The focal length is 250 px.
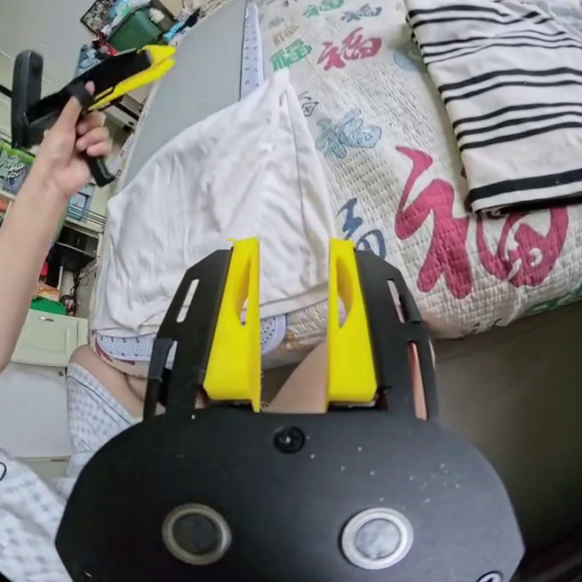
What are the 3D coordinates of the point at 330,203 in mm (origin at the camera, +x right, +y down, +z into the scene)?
(50, -108, 294)

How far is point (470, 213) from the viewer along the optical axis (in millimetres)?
211

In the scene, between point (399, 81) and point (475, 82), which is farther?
point (399, 81)

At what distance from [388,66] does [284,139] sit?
0.210 metres

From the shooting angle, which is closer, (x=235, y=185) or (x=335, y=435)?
(x=335, y=435)

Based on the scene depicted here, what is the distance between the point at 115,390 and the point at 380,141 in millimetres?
768

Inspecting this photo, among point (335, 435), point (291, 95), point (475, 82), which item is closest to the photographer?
point (335, 435)

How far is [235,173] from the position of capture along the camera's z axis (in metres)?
0.329

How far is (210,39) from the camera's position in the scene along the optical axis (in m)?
0.636

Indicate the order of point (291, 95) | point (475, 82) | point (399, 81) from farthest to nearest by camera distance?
point (291, 95) > point (399, 81) > point (475, 82)

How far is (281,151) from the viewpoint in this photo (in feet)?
1.115

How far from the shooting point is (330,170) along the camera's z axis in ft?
0.984

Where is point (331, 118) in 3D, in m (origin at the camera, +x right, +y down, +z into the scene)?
(0.059, -0.244, 0.300)

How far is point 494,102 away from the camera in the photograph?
7.03 inches

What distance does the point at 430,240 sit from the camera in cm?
22.6

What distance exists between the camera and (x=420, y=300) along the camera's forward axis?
246mm

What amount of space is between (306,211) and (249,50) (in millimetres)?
569

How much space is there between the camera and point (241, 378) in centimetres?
6.7

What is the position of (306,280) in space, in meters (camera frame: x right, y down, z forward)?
(0.018, -0.012, 0.287)

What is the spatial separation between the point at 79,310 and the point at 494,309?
2974mm

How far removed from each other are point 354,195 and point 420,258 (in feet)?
0.357

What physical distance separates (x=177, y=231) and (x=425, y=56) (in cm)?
49.0

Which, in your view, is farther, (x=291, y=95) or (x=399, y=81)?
(x=291, y=95)
